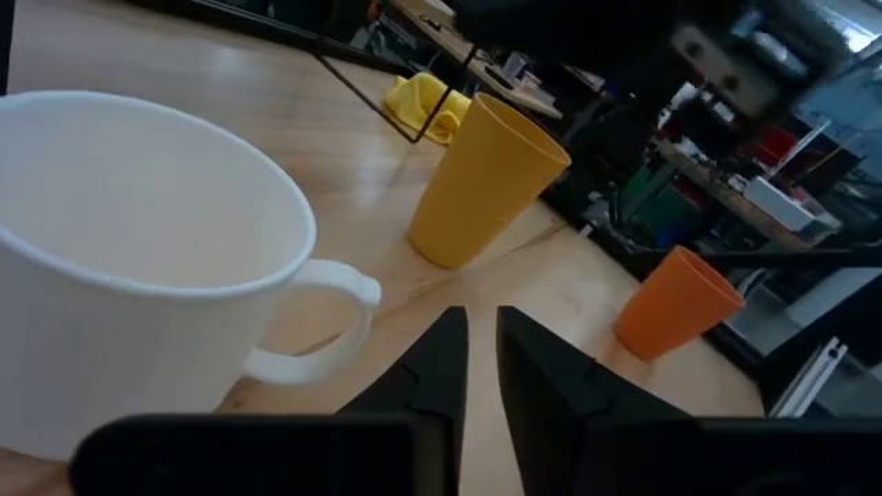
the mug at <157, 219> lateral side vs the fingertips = left
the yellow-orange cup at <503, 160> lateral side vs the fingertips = right
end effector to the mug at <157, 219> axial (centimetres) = 5.7
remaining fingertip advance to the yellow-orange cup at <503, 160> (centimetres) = 20.5
